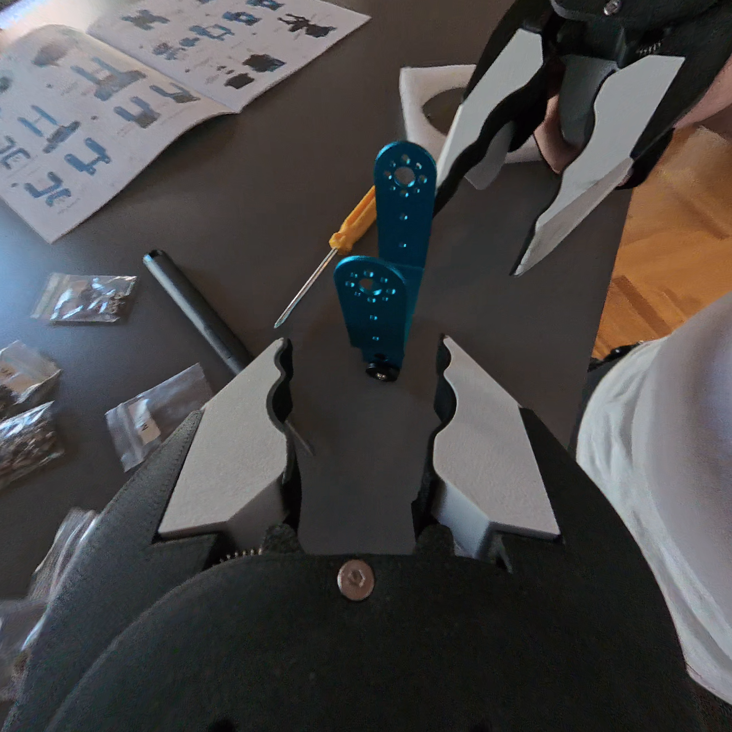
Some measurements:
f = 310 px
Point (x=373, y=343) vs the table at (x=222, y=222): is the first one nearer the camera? yep
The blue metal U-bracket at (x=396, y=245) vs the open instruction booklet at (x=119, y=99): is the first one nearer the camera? yep
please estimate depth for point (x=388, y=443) about 17.6cm
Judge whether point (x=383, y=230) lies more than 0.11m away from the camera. yep
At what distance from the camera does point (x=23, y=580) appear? about 16.0cm
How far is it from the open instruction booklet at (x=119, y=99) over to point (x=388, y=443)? about 41.3cm
